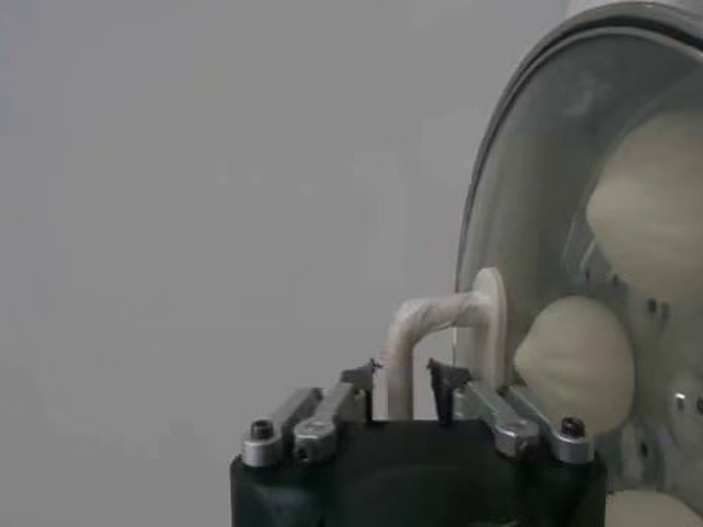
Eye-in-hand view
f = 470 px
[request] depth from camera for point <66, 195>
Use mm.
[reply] 498 mm
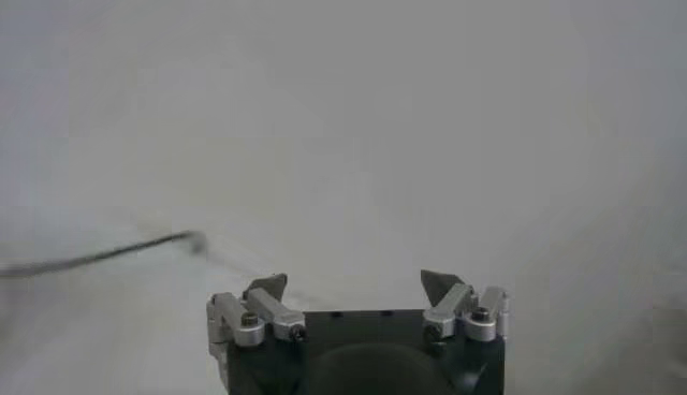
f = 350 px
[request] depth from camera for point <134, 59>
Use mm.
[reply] 470 mm
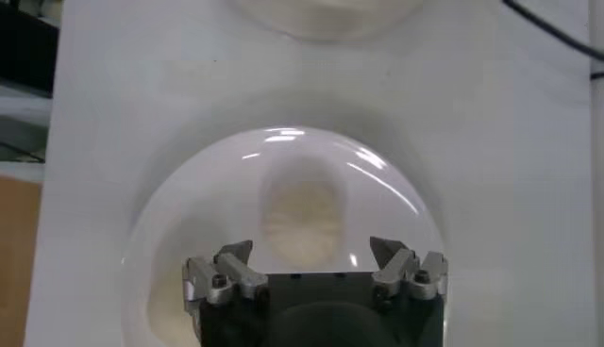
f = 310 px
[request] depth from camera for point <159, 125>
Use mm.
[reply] 319 mm
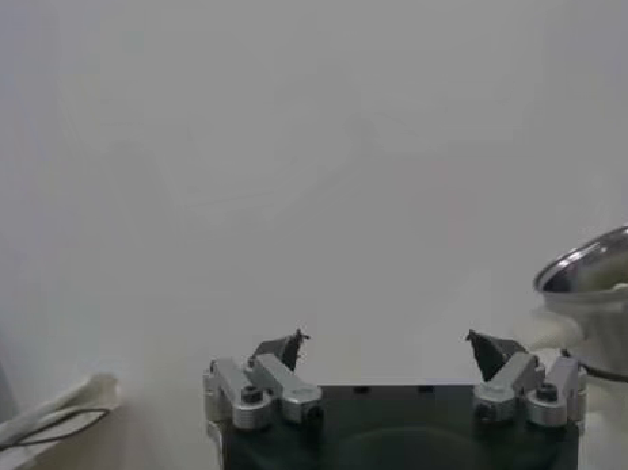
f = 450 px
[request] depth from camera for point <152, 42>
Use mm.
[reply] 673 mm
